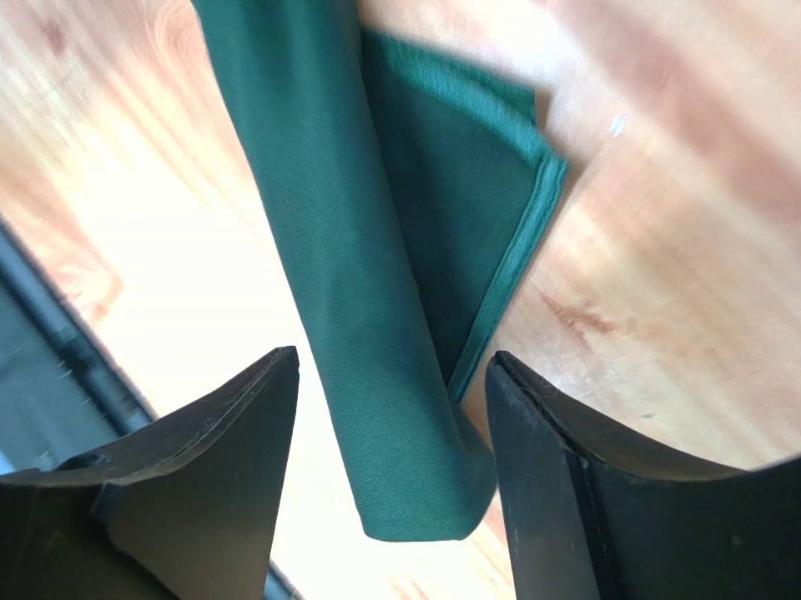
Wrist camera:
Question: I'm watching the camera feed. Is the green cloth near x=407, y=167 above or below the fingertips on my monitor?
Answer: above

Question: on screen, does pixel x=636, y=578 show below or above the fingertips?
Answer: below

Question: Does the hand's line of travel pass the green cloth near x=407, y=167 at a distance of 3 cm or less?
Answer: yes

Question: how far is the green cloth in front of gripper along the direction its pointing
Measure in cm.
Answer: 7.0 cm

